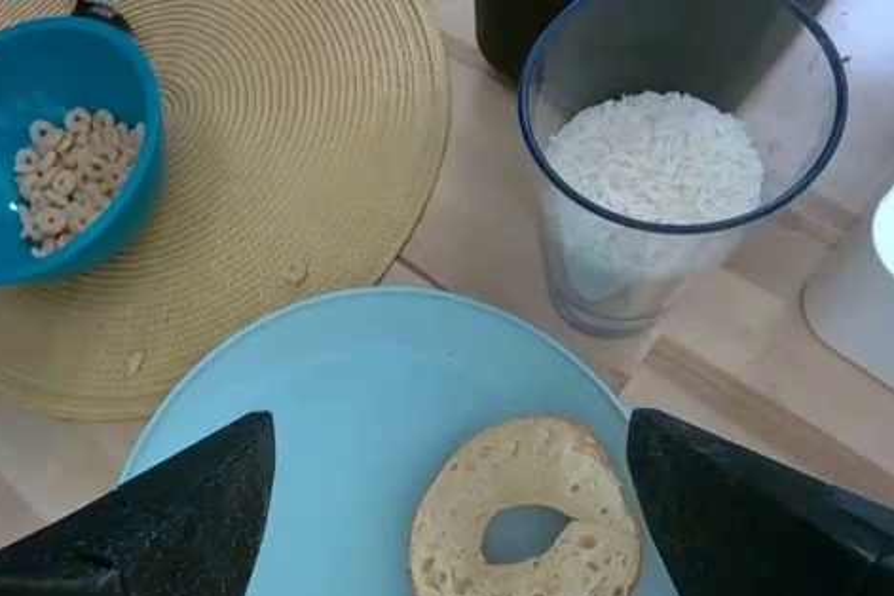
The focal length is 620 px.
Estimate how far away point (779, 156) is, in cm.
19.4
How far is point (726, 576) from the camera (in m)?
0.08
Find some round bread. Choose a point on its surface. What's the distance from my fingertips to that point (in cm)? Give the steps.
Where the fingertips would meet: pixel (468, 445), depth: about 10.9 cm
Round bread: pixel (526, 541), depth: about 27.5 cm
Forward = object depth - fingertip depth = 27.5 - 10.9 = 16.6 cm
Right of the fingertips: about 4.2 cm
Down from the fingertips: about 7.1 cm
Straight-line distance = sqrt(forward^2 + right^2 + down^2) = sqrt(16.6^2 + 4.2^2 + 7.1^2) = 18.5 cm
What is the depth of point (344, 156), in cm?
35.6
